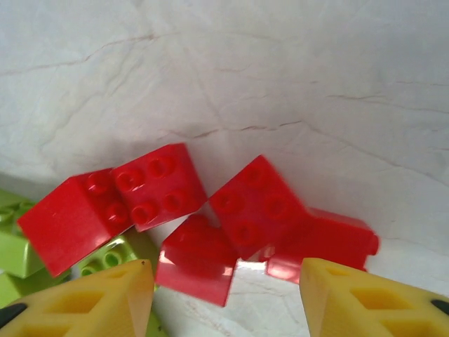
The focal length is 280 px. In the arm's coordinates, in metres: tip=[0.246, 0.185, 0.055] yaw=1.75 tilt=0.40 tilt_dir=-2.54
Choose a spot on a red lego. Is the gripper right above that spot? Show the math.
Red lego: pixel (159, 186)
Going straight down, the gripper lands at: (232, 254)
Offset right in the image ≈ -0.034 m
Offset up in the image ≈ 0.025 m
Image right, in the arm's axes = (cos(yaw), sin(yaw)) = (cos(1.75), sin(1.75)) = (-0.178, 0.984)
Image up, in the arm's axes = (-sin(yaw), cos(yaw)) = (-0.984, -0.178)
Move = offset right × image right + offset up × image up = -0.034 × (-0.178, 0.984) + 0.025 × (-0.984, -0.178) = (-0.019, -0.038) m
Goal = tip + move = (0.246, 0.185) + (-0.019, -0.038) = (0.227, 0.147) m
Length of the move = √((-0.019)² + (-0.038)²) = 0.042 m
Lined up (within 0.02 m)? 0.042 ≥ 0.02, so no
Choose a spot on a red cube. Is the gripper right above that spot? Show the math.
Red cube: pixel (198, 258)
Going straight down, the gripper lands at: (232, 254)
Offset right in the image ≈ -0.014 m
Offset up in the image ≈ -0.003 m
Image right, in the arm's axes = (cos(yaw), sin(yaw)) = (cos(1.75), sin(1.75)) = (-0.178, 0.984)
Image up, in the arm's axes = (-sin(yaw), cos(yaw)) = (-0.984, -0.178)
Move = offset right × image right + offset up × image up = -0.014 × (-0.178, 0.984) + (-0.003) × (-0.984, -0.178) = (0.005, -0.013) m
Goal = tip + move = (0.246, 0.185) + (0.005, -0.013) = (0.251, 0.172) m
Length of the move = √(0.005² + (-0.013)²) = 0.014 m
Lined up (within 0.02 m)? 0.014 < 0.02, so yes
